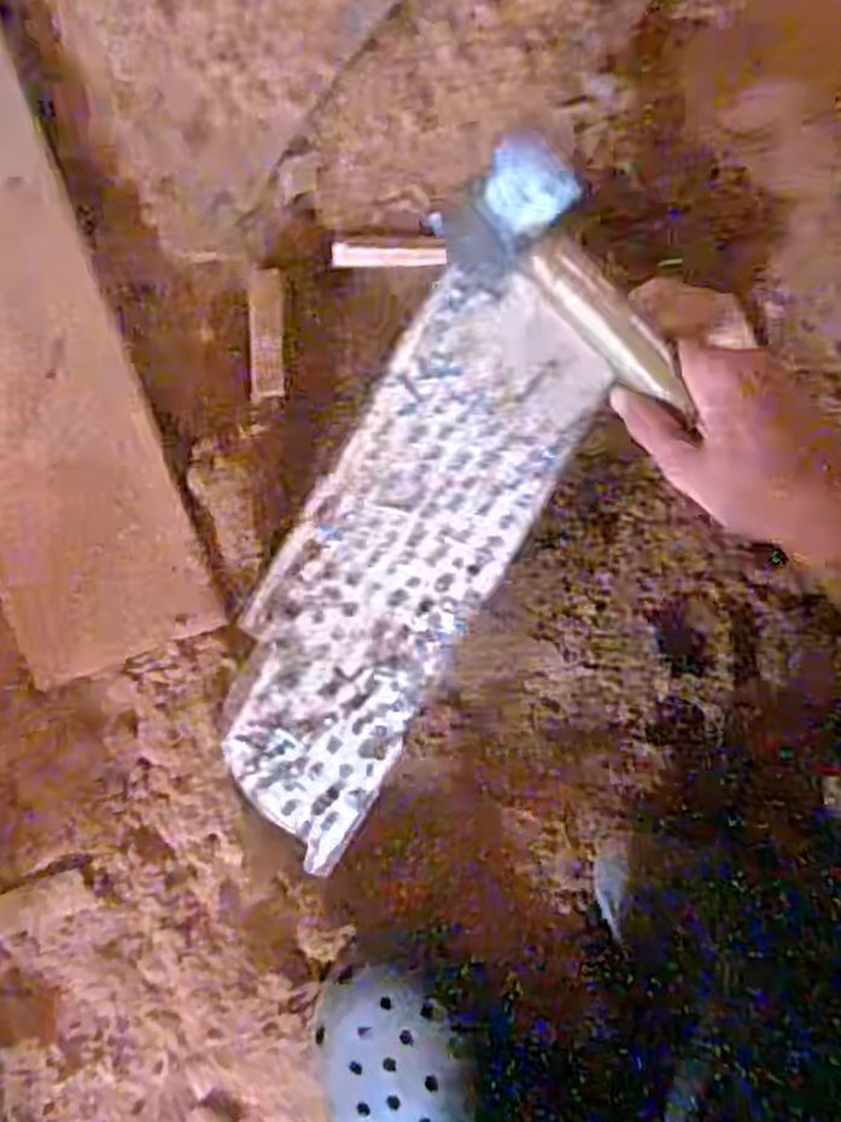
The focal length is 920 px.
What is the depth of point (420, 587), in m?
0.506
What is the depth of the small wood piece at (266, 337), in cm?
53.0
